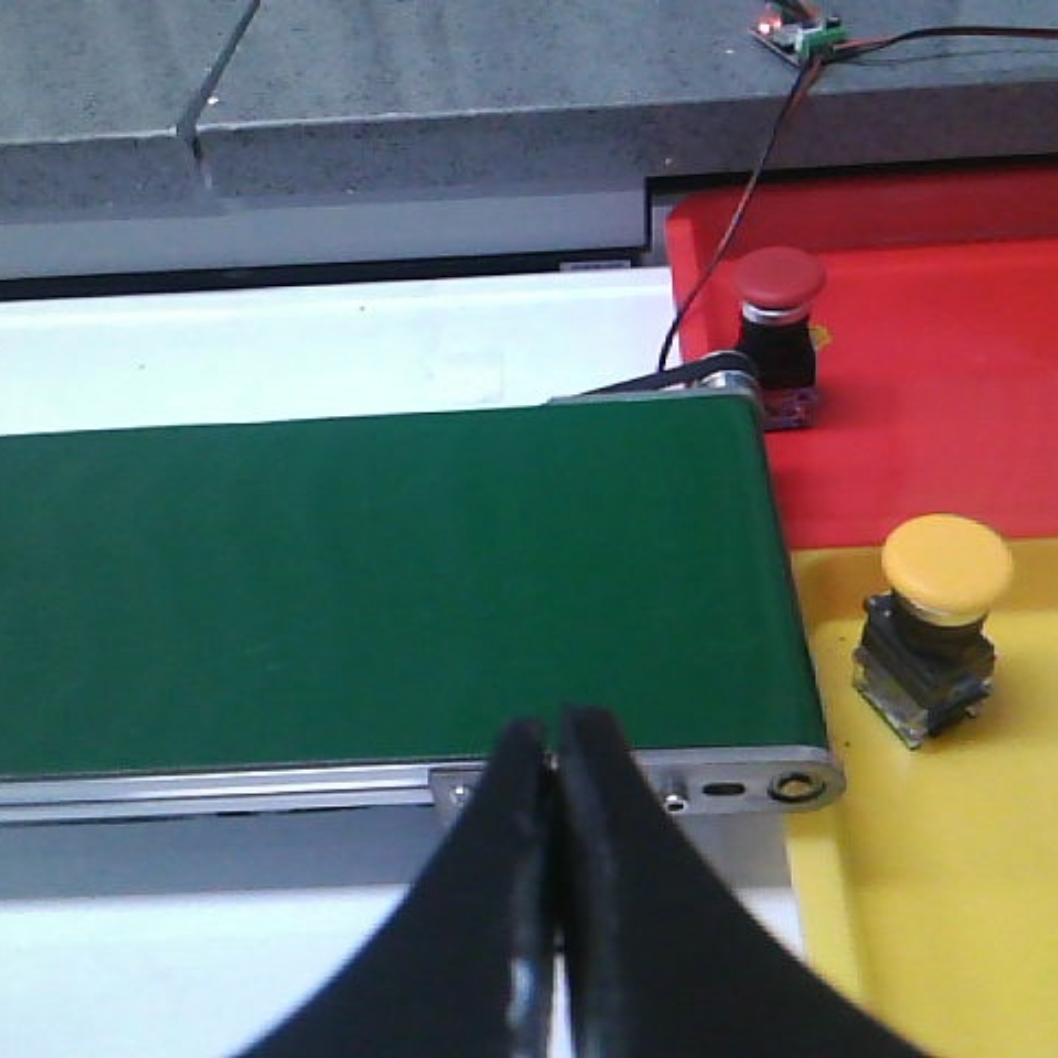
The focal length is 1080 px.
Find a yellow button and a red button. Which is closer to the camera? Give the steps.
Yellow button: at (946, 563), depth ≈ 32.6 cm
Red button: at (781, 276), depth ≈ 43.9 cm
Depths: 32.6 < 43.9
Closer to the camera: yellow button
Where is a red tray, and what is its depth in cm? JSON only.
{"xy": [1041, 384], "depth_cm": 49.4}
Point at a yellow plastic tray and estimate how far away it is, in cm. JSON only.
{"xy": [1030, 882], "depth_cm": 33.3}
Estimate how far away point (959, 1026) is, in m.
0.306
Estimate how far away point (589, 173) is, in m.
0.545
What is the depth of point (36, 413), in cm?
54.0
